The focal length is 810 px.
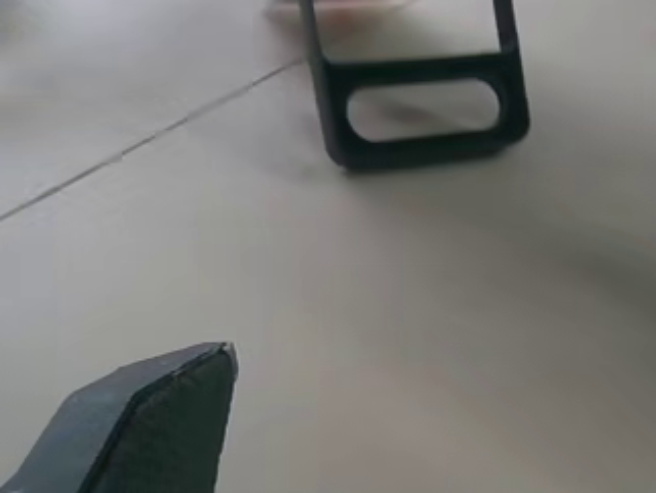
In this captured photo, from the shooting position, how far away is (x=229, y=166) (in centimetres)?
28.5

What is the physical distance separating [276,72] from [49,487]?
0.29 meters

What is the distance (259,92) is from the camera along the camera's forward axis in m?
0.33

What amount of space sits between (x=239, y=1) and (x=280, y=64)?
61mm

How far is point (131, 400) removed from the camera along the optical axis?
0.08m

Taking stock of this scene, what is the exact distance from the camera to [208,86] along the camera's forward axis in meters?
0.33

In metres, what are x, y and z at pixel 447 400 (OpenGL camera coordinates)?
(0.030, -0.039, -0.198)

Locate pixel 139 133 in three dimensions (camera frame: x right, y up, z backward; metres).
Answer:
(-0.065, 0.039, -0.299)

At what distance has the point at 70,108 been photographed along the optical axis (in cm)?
31.1

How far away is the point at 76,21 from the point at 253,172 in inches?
5.18

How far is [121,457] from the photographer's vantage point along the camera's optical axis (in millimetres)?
69

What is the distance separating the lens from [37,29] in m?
0.35

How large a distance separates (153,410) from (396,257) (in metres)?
0.17

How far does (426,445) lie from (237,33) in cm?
23.2

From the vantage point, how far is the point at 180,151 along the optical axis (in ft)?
0.95

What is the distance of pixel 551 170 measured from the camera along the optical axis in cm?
28.8

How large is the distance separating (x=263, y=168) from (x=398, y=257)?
0.213ft

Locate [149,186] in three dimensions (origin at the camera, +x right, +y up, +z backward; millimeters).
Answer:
(-56, 19, -273)
